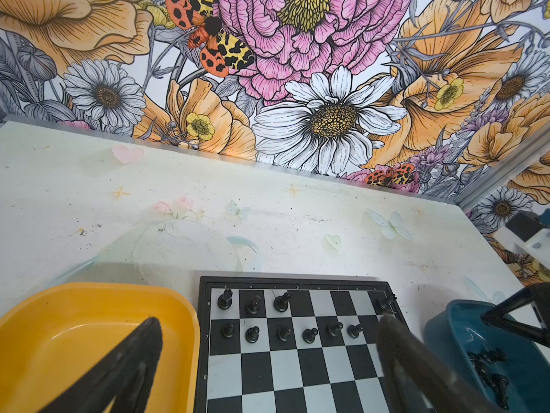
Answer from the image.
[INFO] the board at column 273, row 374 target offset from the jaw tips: Right by 5 millimetres / down by 199 millimetres / forward by 91 millimetres
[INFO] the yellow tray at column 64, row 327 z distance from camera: 240 millimetres
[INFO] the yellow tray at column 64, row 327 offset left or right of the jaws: Left by 211 millimetres
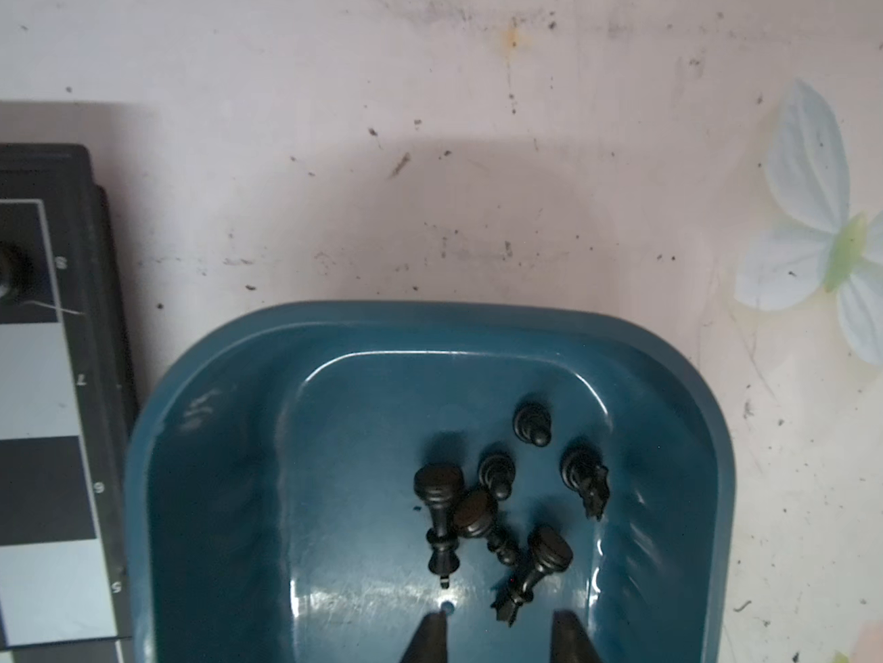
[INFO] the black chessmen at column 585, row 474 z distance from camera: 176 millimetres
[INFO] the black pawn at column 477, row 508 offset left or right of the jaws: Left by 6 millimetres
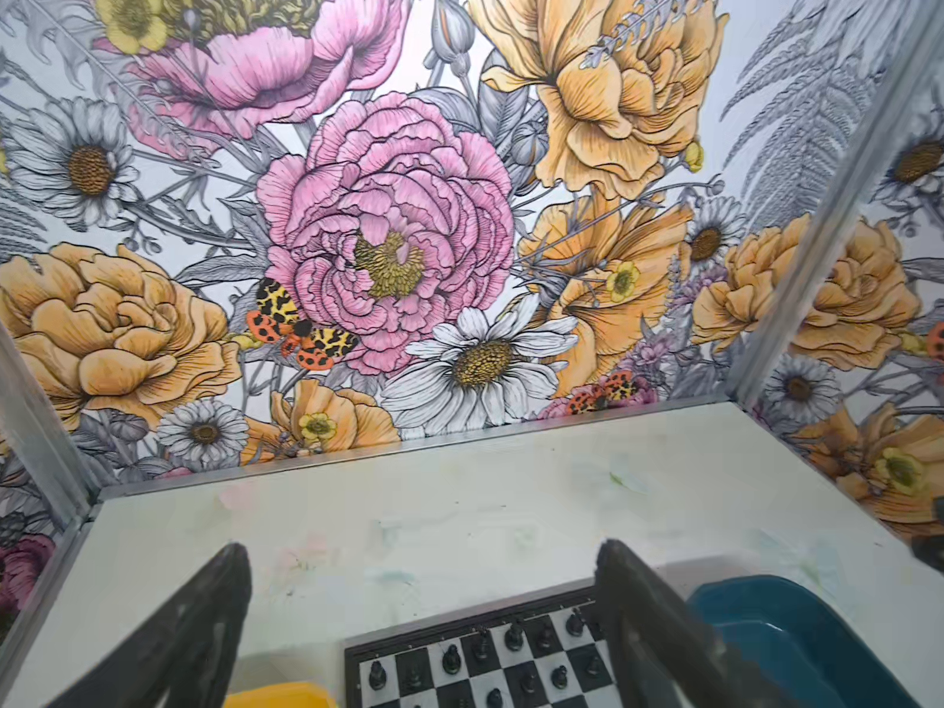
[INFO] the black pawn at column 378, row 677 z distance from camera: 399 millimetres
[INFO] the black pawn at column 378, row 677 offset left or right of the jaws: Left by 44 millimetres
